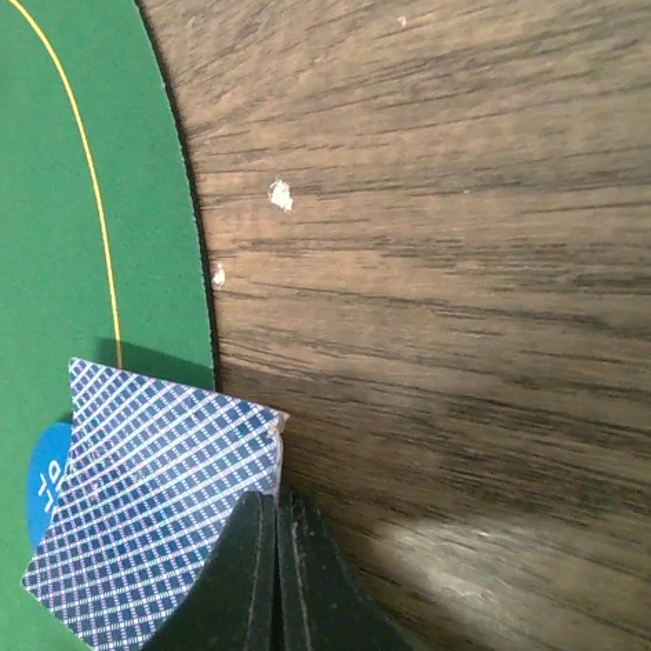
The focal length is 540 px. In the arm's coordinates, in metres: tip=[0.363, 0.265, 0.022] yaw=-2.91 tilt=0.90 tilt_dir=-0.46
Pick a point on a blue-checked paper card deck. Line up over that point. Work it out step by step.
Blue-checked paper card deck: pixel (164, 455)
Where the gripper would land: (276, 525)
Error right in the picture ~ -0.031 m
Error up in the picture ~ 0.009 m
Picture right, in the arm's axes = (cos(yaw), sin(yaw)) = (cos(-2.91), sin(-2.91)) = (-0.973, -0.230)
Picture up, in the arm's axes = (-sin(yaw), cos(yaw)) = (0.230, -0.973)
Move = error right * picture right + error up * picture up = -0.031 * (-0.973, -0.230) + 0.009 * (0.230, -0.973) = (0.032, -0.002) m
New position = tip + move = (0.363, 0.265) + (0.032, -0.002) = (0.395, 0.263) m
Length of the move = sqrt(0.032**2 + (-0.002)**2) = 0.032 m
Lined up before the move (within 0.02 m)? 0.032 >= 0.02, so no
